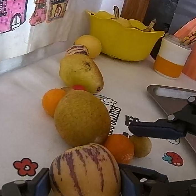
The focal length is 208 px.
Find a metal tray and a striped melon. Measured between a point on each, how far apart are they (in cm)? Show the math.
Metal tray: pixel (173, 99), depth ≈ 38.7 cm
Striped melon: pixel (85, 179), depth ≈ 12.2 cm
Difference in the image plane ≈ 19.4 cm
Depth difference = 38.7 − 12.2 = 26.5 cm
Distance = √(difference in the image plane² + depth difference²) = √(19.4² + 26.5²) = 32.8 cm
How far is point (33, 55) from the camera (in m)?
0.343
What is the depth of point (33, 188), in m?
0.104
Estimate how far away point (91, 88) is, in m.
0.301
